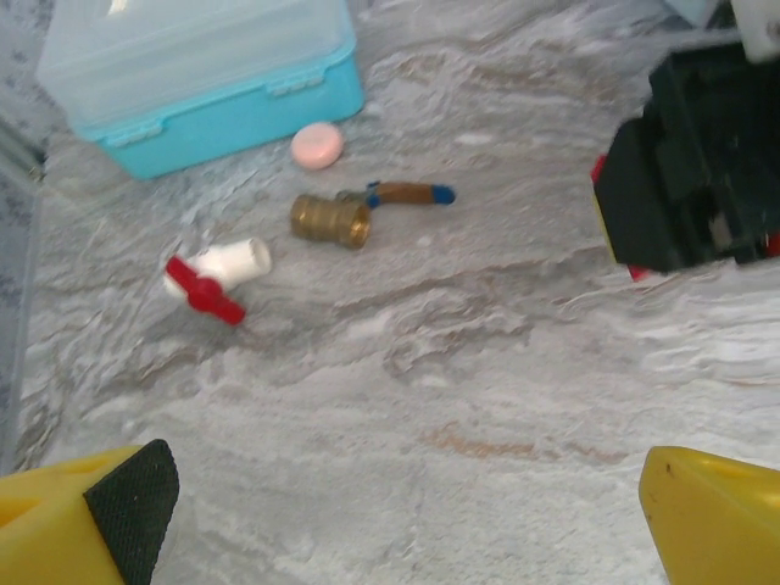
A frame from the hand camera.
- Would a line sliding down from the top of the photo reach the pink disc before the red handle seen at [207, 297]?
(A) yes (B) no
- A
- To slide the red handle away from the centre of the photo, which side of it should you push on, left or right?
(A) right (B) left
- A
